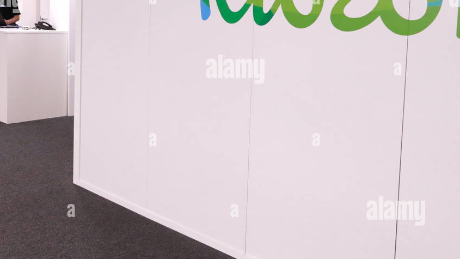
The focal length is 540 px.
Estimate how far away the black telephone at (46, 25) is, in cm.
689.8
